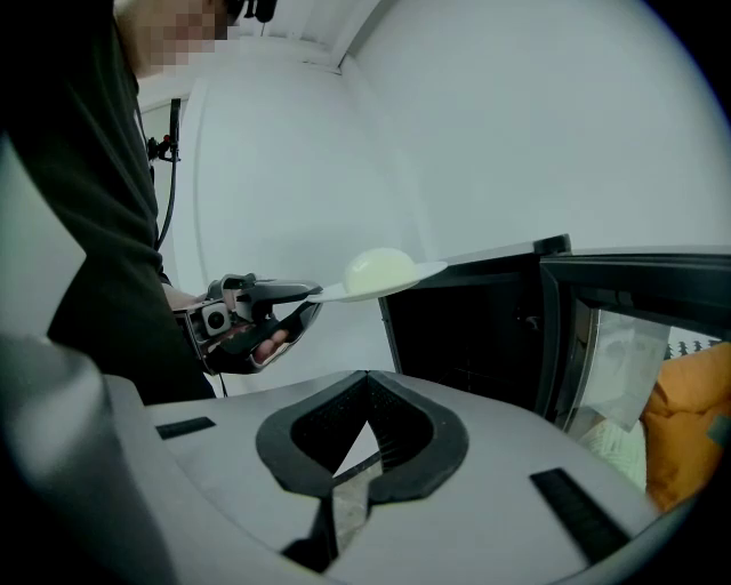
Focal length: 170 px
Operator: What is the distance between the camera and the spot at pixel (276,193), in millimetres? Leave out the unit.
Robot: 629
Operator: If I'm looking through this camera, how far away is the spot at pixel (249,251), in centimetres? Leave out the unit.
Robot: 57.7
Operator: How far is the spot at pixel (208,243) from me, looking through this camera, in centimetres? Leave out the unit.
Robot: 50.0
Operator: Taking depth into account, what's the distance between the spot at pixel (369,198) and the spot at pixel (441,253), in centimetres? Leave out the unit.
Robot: 45.5
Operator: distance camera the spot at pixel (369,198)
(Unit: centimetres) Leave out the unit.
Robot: 83.0
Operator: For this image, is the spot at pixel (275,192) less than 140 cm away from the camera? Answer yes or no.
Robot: Yes.
